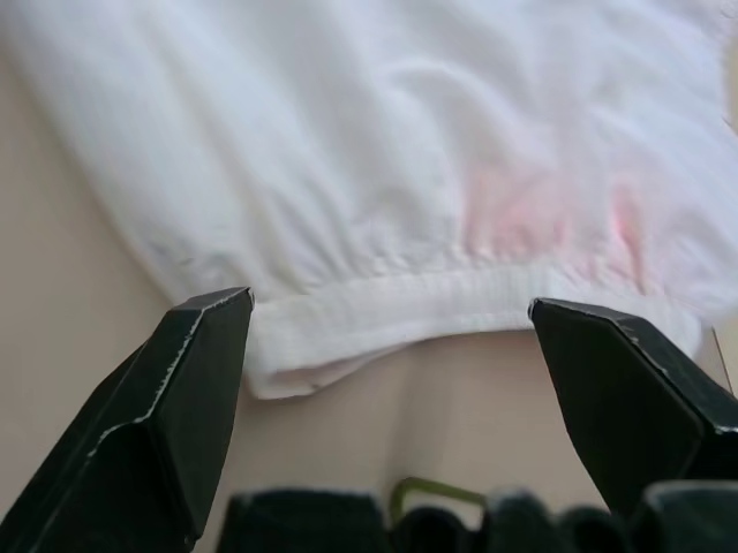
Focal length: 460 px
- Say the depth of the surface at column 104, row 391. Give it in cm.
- 6.0 centimeters
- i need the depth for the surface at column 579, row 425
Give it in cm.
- 8.2 centimeters
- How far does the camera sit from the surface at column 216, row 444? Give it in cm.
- 7.4 centimeters
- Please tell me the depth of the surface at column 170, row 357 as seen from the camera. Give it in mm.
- 64 millimeters
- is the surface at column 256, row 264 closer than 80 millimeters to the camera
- No
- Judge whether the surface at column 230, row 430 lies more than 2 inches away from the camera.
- Yes
